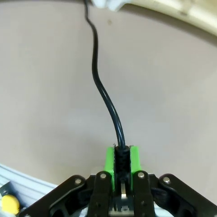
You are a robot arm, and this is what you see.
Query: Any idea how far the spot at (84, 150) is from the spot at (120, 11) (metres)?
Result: Estimated: 0.320 metres.
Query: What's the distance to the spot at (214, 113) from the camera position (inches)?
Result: 12.4 inches.
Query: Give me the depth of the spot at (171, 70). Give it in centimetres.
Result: About 32.5 centimetres from the camera.
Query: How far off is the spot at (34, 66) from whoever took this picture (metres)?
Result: Looks like 0.312 metres.
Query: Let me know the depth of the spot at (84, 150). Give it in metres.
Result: I'd estimate 0.293 metres.
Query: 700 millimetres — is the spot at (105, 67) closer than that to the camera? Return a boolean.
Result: true
